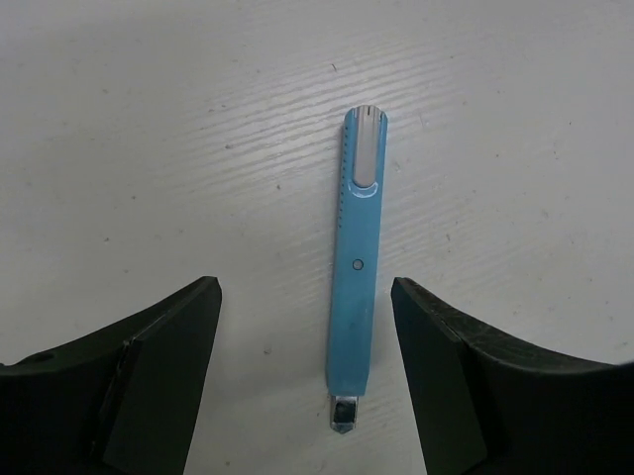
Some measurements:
1. How far off is the point at x=204, y=270 from whoever took this picture?
~16.6 cm.
2. How far off is the point at x=535, y=256 from whoever took this picture?
~18.3 cm.
3. How far off is the point at x=494, y=361 from whoever took this picture?
~6.7 cm.
4. How far off is the point at x=337, y=193 from whoever took this picture?
~17.3 cm.
5. How far off is the point at x=388, y=59 from whoever took this picture?
~17.7 cm.
6. How far off is the point at x=224, y=318 from whoever took this picture?
~16.6 cm.
7. What's the depth to the point at x=320, y=196?
~17.2 cm.
8. Determine the distance from the point at x=388, y=59 to the point at x=320, y=196.
~7.1 cm.
